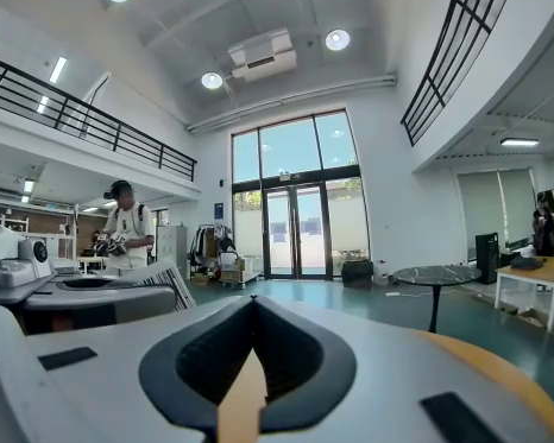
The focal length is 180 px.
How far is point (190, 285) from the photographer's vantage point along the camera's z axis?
12.232 ft

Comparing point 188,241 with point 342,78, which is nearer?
point 342,78

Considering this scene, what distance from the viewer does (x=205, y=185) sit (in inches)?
188.22

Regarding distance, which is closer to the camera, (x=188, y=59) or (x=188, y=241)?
(x=188, y=59)

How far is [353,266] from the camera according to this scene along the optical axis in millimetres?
3481

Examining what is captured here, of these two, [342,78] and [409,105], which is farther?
[342,78]

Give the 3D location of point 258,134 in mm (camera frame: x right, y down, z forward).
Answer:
(-481, -2431, 4674)

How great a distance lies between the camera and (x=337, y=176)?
4.086 metres

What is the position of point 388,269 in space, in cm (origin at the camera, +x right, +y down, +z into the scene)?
(223.1, 95.7, 332.7)

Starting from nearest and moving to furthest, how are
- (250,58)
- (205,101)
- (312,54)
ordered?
(250,58)
(312,54)
(205,101)

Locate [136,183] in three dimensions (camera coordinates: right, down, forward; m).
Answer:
(-2.805, -0.746, 2.905)

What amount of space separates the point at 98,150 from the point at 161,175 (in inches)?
59.54

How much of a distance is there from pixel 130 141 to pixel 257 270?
4.235 meters

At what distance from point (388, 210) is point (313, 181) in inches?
70.66

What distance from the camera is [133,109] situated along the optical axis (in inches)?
115.18

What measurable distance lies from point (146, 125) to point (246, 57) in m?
2.816

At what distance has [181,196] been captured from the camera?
14.153 feet

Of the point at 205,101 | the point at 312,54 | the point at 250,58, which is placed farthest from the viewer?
the point at 205,101

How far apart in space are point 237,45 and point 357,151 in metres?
3.470

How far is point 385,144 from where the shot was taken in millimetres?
3591

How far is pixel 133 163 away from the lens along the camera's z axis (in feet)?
8.952

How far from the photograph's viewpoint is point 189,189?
14.637 feet

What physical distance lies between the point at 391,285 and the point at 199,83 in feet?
21.669
